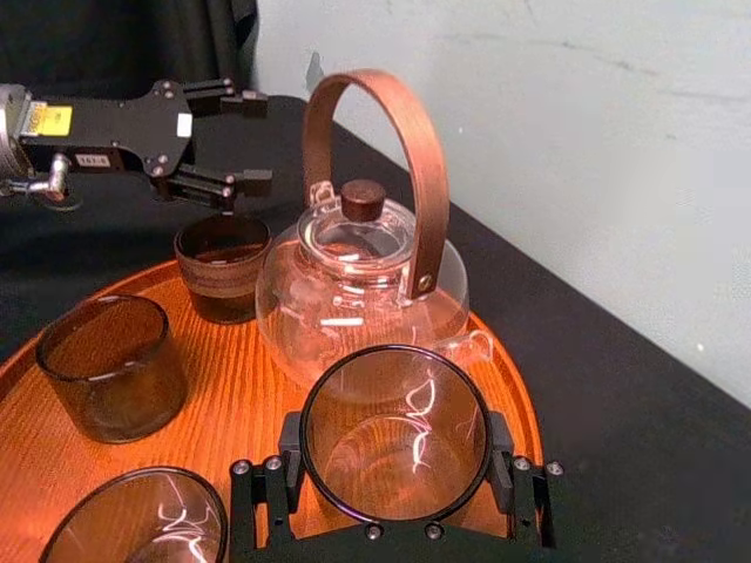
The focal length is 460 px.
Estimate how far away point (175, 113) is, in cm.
31.2
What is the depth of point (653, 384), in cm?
32.4
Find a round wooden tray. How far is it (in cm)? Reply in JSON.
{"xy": [241, 398], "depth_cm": 29.9}
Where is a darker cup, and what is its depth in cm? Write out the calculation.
Location: (108, 358)
Edges: (81, 305), (157, 429)
Size in the image = √((157 - 81)² + (429 - 305)²) = 145 px
Physical size ≈ 8.7 cm
Distance = focal length × physical size / size in the image = 460 × 8.7 / 145 = 27.6 cm
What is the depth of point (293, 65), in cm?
77.8
